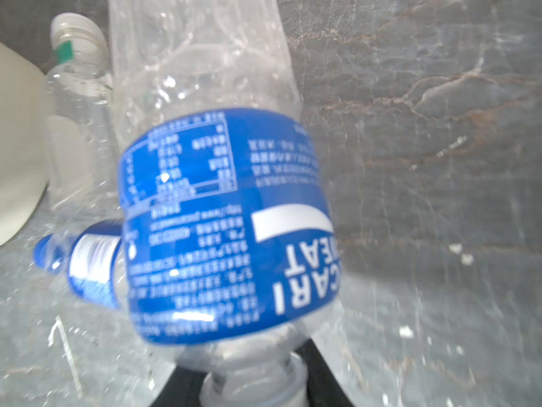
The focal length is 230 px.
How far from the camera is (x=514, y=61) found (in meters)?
0.146

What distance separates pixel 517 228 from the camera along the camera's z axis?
0.137 metres

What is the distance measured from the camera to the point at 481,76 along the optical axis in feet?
0.488

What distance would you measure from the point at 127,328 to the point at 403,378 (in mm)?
202

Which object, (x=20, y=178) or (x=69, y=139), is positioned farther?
(x=20, y=178)

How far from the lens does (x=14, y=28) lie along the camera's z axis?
10.66 inches

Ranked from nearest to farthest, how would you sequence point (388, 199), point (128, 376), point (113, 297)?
point (113, 297)
point (388, 199)
point (128, 376)

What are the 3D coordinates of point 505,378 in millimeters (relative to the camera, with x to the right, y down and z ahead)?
(122, 85, 130)

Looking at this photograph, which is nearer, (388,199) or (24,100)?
(388,199)

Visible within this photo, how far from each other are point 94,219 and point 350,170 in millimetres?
174

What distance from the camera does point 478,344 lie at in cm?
13.4

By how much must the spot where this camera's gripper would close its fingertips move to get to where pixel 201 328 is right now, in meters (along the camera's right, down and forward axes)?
(-0.006, -0.025, -0.046)

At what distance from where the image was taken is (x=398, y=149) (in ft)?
0.504

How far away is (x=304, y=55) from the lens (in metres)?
0.175

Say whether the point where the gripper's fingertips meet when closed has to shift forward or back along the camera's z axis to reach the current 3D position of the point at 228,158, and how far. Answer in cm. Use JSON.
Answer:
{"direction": "back", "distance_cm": 4.0}

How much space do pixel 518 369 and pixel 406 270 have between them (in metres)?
0.064

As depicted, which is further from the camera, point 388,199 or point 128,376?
point 128,376

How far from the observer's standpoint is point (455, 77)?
0.498 feet

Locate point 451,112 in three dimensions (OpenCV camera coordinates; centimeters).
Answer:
(11.0, -5.2, 15.0)

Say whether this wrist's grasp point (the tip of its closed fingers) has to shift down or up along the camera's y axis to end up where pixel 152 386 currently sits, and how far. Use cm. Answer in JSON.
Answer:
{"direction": "down", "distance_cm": 8.4}

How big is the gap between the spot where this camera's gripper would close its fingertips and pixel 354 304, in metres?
0.082

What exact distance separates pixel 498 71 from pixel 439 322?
0.466ft

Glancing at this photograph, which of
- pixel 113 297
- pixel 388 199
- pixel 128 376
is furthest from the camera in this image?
pixel 128 376

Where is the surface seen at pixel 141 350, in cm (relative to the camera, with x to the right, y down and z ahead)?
(-10.5, 11.2, 17.6)

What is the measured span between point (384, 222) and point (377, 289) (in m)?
0.039

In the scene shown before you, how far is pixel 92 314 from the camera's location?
0.191 metres

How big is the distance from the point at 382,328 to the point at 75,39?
0.303 metres
